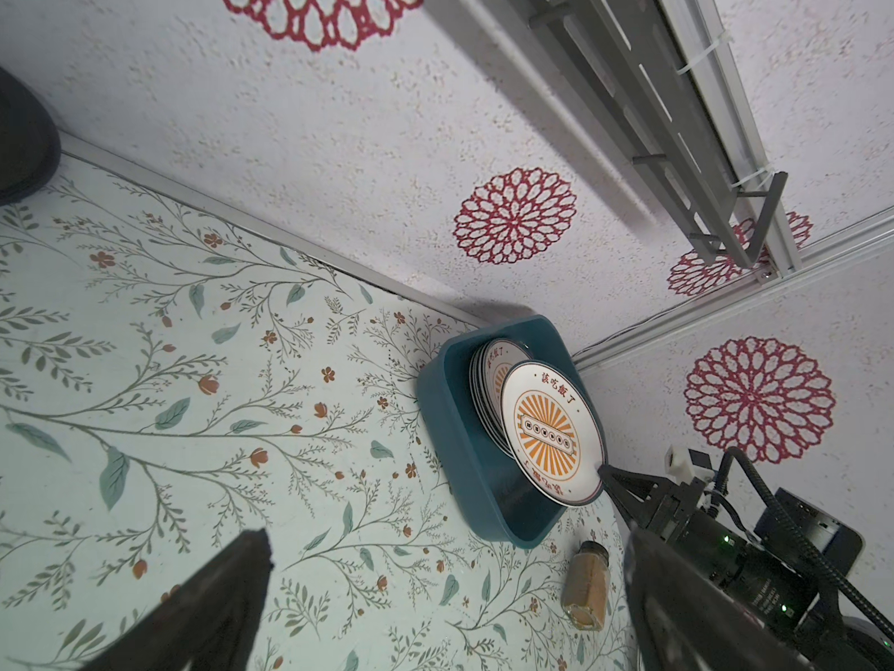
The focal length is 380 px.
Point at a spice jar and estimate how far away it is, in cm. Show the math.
Location: (584, 597)
Edge pixels: (565, 583), (607, 587)
Size in pixels = sqrt((607 - 565)**2 + (587 - 583)**2) = 42 px
Physical size ~ 5.9 cm
Distance from the camera = focal length * physical size / size in pixels = 380 * 5.9 / 42 = 53.4 cm
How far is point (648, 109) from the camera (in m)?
0.256
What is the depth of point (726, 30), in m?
0.311
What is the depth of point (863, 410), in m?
0.571
